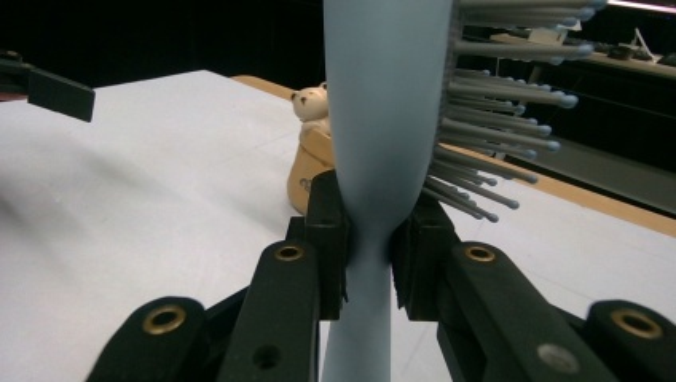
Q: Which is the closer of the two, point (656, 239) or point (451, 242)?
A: point (451, 242)
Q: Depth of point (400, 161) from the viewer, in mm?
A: 71 mm
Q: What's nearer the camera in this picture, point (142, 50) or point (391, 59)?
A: point (391, 59)
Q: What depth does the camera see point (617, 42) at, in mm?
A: 1253 mm
